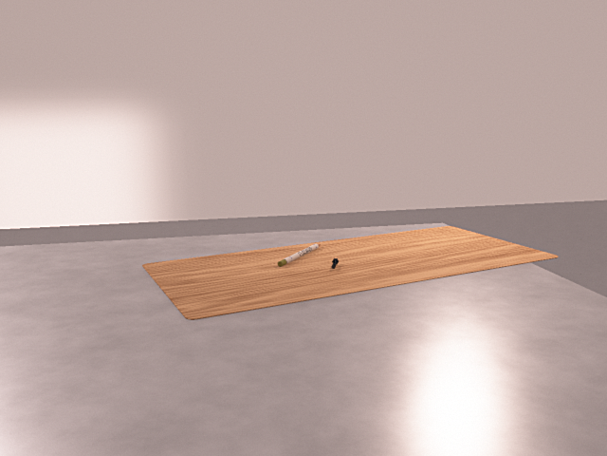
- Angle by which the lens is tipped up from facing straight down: 78 degrees
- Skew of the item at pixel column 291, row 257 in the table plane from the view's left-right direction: 63 degrees
